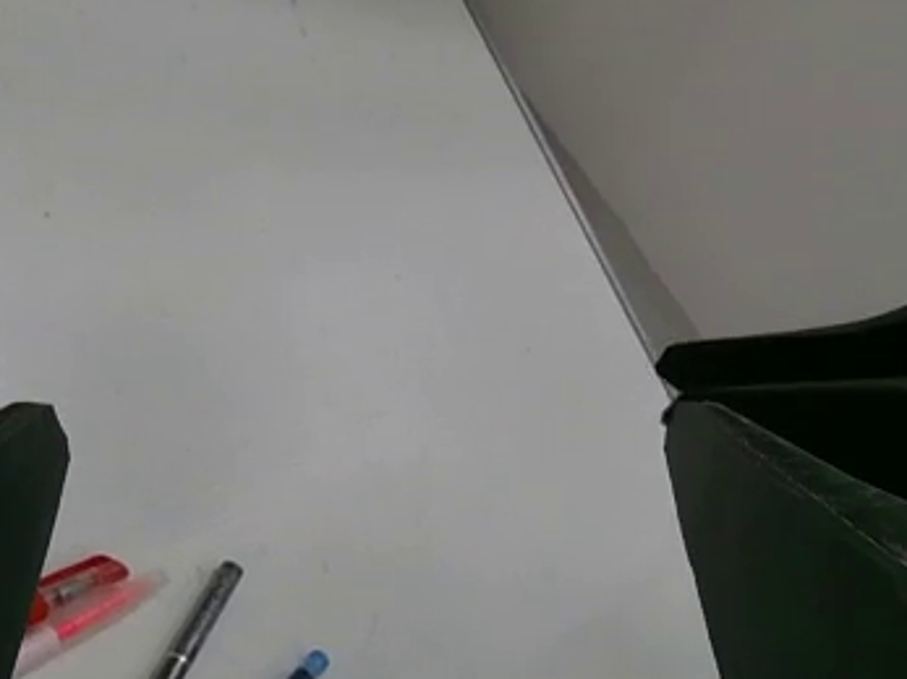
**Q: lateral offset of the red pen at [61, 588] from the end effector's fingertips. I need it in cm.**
Compared with the fingertips, the red pen at [61, 588] sits off to the side by 11.0 centimetres to the left.

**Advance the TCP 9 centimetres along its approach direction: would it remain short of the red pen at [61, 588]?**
nope

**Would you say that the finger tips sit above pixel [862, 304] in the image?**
Nope.

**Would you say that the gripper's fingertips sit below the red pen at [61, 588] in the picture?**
Nope.

